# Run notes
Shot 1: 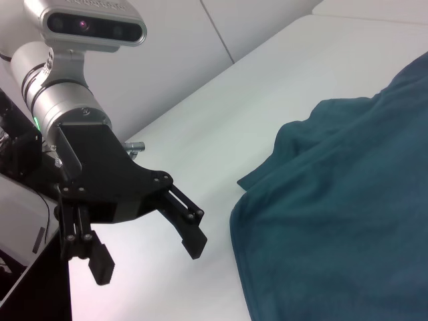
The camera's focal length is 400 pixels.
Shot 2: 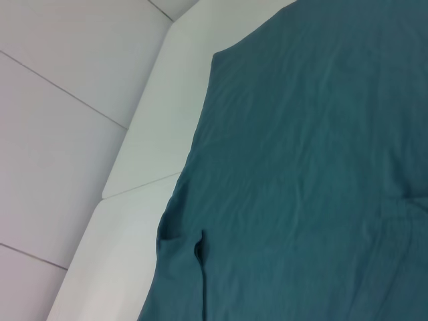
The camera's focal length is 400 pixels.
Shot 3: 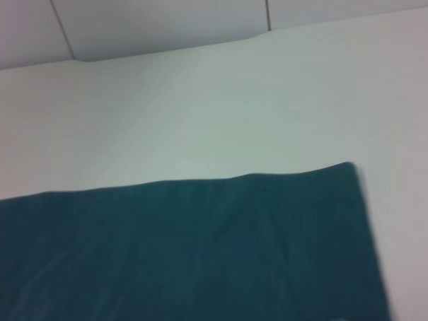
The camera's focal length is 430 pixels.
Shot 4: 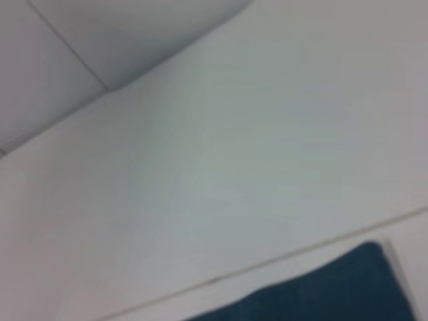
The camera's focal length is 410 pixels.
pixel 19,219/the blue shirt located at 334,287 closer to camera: The blue shirt located at 334,287
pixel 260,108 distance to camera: 0.554 meters
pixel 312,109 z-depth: 0.489 meters
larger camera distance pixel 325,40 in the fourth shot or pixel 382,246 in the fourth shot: Pixel 325,40 in the fourth shot
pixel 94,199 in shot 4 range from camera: 0.650 meters
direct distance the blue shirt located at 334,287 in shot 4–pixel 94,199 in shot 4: 0.438 meters
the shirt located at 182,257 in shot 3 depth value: 0.400 meters
